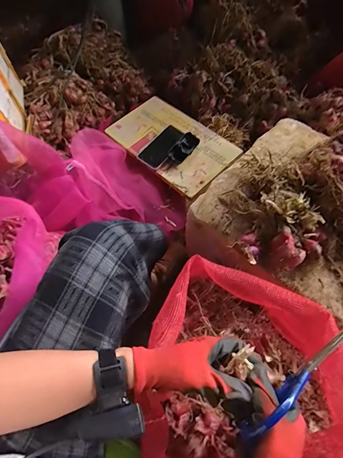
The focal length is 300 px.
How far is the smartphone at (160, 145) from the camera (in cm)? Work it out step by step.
Opposite edges: (145, 164), (179, 130)
True size parallel to the image plane ≈ 14.3 cm
Size in pixels = √((179 - 145)² + (164 - 130)²) = 48 px
Distance = focal length × true size / size in pixels = 300 × 14.3 / 48 = 89.4 cm
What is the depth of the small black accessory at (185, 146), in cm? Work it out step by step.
Opposite edges: (194, 135), (171, 162)
True size parallel to the image plane ≈ 10.4 cm
Size in pixels = √((194 - 171)² + (162 - 135)²) = 35 px
Distance = focal length × true size / size in pixels = 300 × 10.4 / 35 = 89.1 cm
